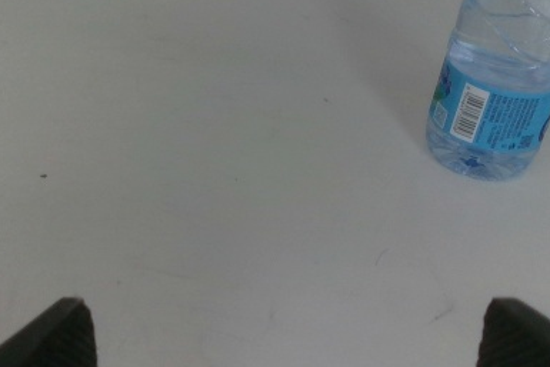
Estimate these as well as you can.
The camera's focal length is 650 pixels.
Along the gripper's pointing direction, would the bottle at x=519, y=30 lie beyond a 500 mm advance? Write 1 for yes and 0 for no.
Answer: 0
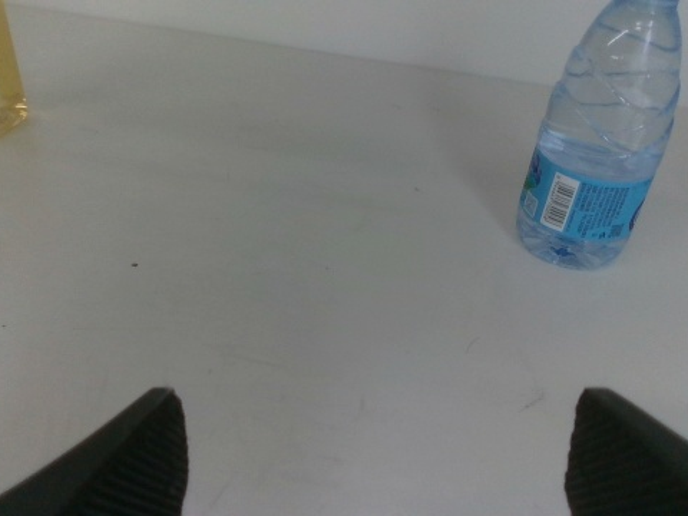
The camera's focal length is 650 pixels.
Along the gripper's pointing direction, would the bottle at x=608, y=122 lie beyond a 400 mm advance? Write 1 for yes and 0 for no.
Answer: 0
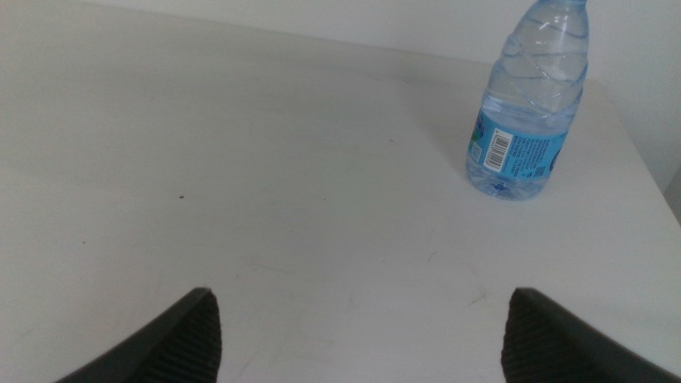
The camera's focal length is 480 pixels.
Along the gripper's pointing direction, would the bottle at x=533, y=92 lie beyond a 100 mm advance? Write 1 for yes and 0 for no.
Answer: 1
